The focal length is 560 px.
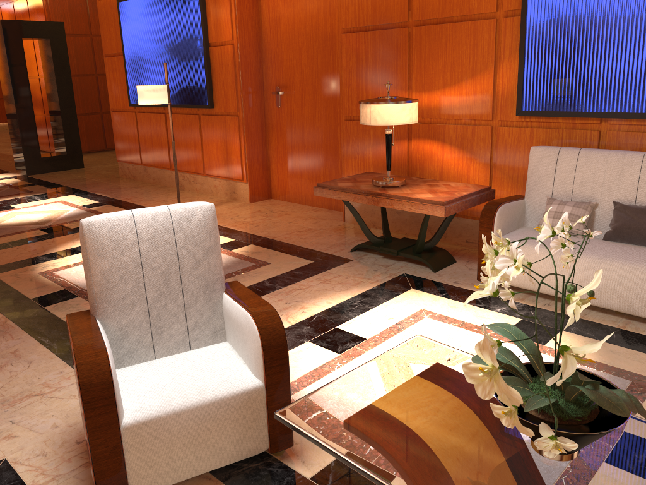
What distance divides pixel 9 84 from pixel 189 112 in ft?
13.0

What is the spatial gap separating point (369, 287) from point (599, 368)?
1.60m

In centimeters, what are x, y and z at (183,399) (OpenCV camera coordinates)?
(-50, 64, 201)

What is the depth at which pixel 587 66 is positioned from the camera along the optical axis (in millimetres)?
3777

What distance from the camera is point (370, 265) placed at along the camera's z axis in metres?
4.44

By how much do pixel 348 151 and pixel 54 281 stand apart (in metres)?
2.83

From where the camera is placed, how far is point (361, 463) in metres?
1.46

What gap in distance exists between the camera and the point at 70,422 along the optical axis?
2519 millimetres

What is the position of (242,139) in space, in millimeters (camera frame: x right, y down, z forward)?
(-949, -954, 6598)

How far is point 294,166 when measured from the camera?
21.6 ft

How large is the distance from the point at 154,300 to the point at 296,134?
440 centimetres

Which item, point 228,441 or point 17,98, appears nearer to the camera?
point 228,441

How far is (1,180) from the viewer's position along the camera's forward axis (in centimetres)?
902

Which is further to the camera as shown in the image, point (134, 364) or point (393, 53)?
point (393, 53)

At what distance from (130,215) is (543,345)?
2257 millimetres

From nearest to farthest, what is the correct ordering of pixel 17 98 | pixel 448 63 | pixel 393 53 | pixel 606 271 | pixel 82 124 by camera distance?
1. pixel 606 271
2. pixel 448 63
3. pixel 393 53
4. pixel 17 98
5. pixel 82 124

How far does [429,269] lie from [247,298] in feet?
7.51

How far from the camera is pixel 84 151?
39.4 feet

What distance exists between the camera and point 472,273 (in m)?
4.19

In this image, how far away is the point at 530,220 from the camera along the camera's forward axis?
157 inches

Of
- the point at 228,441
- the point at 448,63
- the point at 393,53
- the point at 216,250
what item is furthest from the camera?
the point at 393,53

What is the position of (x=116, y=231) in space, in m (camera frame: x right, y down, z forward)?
(-0.81, 0.04, 2.20)

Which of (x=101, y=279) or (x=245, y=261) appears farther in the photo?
(x=245, y=261)
